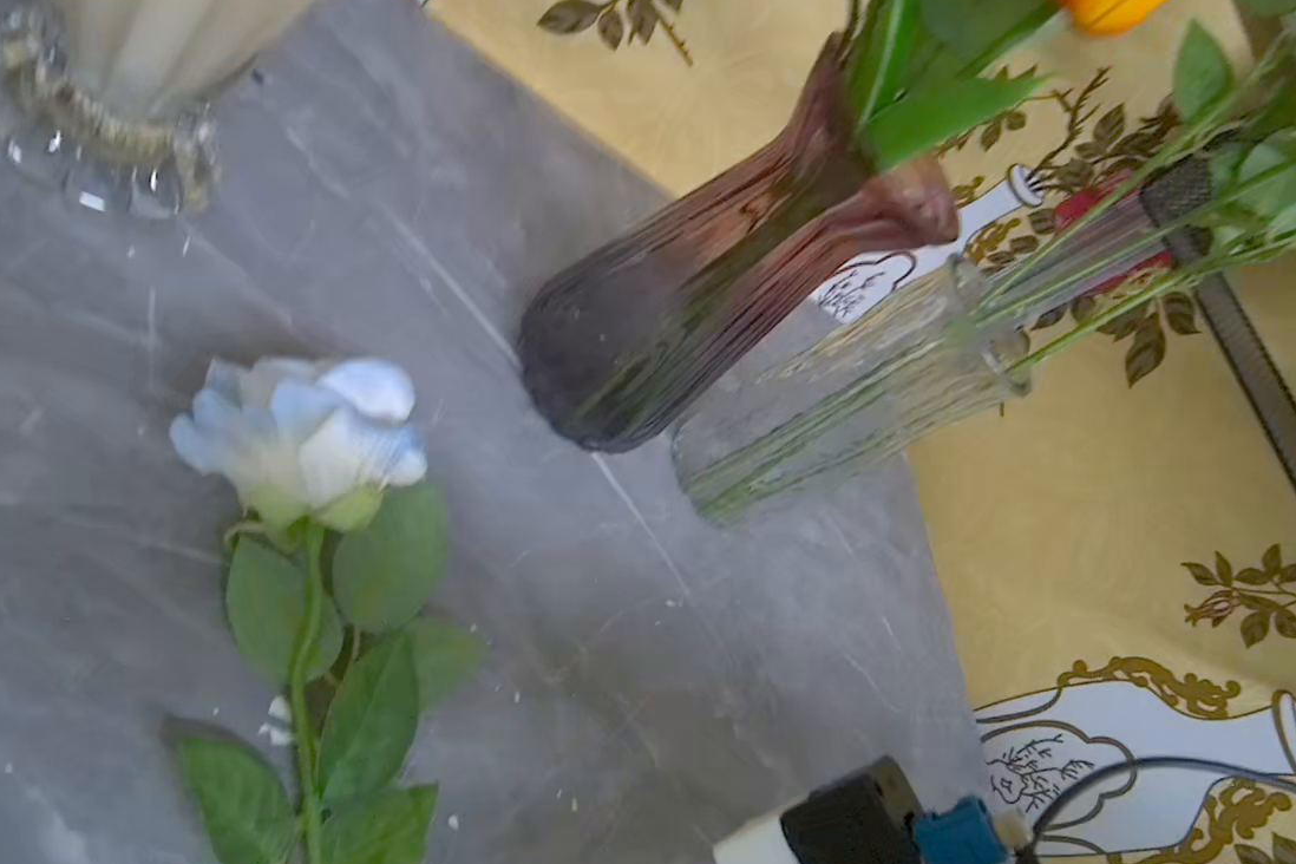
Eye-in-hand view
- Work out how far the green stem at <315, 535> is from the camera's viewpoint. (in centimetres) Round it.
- about 30 centimetres
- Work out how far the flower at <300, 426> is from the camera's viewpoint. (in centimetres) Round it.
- about 28 centimetres
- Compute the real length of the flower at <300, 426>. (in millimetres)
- about 87 millimetres
